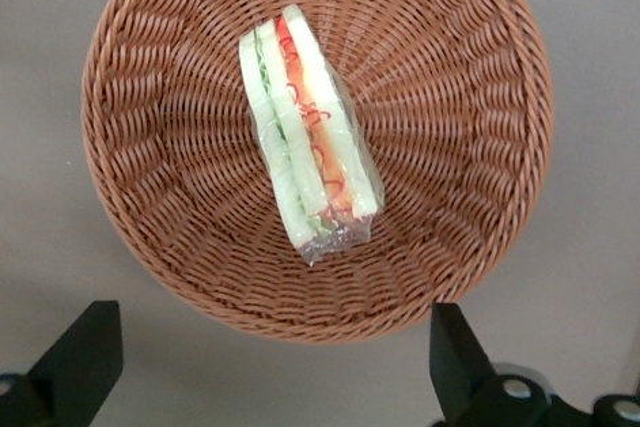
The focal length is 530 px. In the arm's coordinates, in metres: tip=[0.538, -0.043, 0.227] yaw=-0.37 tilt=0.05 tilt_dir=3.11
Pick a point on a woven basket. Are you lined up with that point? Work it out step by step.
Woven basket: pixel (421, 22)
Spot straight below the gripper: (304, 209)
Offset right in the image ≈ 0.072 m
Offset up in the image ≈ 0.094 m
Image right, in the arm's axes = (cos(yaw), sin(yaw)) = (cos(-0.37), sin(-0.37)) = (0.932, -0.362)
Image up, in the arm's axes = (-sin(yaw), cos(yaw)) = (0.362, 0.932)
Move = offset right × image right + offset up × image up = 0.072 × (0.932, -0.362) + 0.094 × (0.362, 0.932) = (0.101, 0.062) m
Target = tip + move = (0.538, -0.043) + (0.101, 0.062) = (0.639, 0.019) m
Length of the move = √(0.101² + 0.062²) = 0.119 m
Lined up (within 0.02 m)? 0.119 ≥ 0.02, so no
